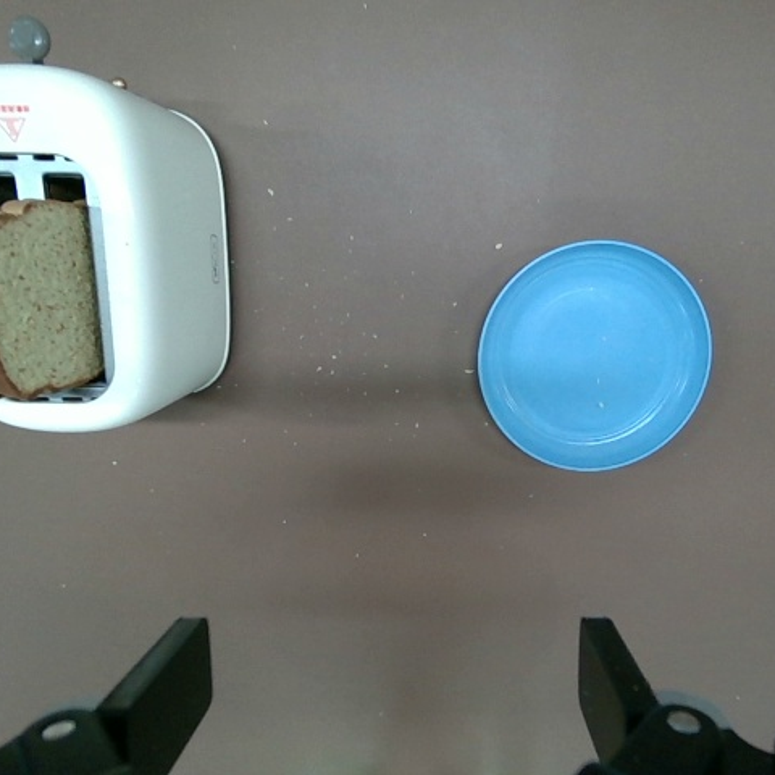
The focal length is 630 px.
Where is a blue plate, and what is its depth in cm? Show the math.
Pixel: (594, 354)
Edge pixels: (478, 356), (711, 356)
Size in pixels = 711 - 478 = 233 px
Actual size ≈ 19.8 cm
Distance = focal length · actual size / size in pixels = 630 · 19.8 / 233 = 53.5 cm
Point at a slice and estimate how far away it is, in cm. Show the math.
Pixel: (20, 273)
Edge pixels: (11, 203), (35, 395)
Size in pixels = √((35 - 11)² + (395 - 203)²) = 193 px
Actual size ≈ 10.5 cm
Distance = focal length · actual size / size in pixels = 630 · 10.5 / 193 = 34.3 cm
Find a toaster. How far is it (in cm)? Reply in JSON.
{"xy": [28, 129], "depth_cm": 36.0}
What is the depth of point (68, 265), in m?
0.370
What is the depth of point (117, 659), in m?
0.627
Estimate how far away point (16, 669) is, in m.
0.630
